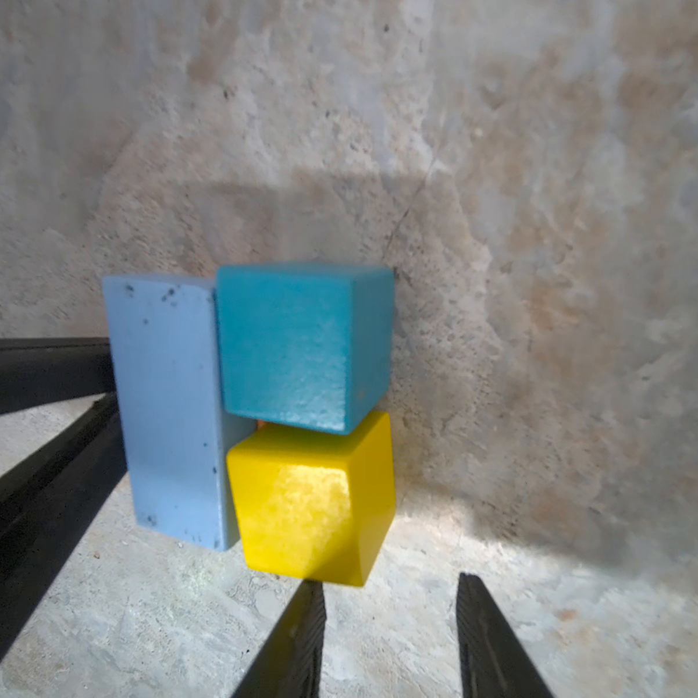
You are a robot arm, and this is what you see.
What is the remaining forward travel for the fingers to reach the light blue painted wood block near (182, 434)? ~1.4 centimeters
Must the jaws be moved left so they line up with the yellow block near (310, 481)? yes
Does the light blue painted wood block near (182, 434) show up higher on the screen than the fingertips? yes
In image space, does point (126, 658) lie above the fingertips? no
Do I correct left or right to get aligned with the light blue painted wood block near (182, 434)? left
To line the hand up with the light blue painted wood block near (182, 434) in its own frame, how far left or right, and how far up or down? left 4.6 centimeters, up 3.6 centimeters
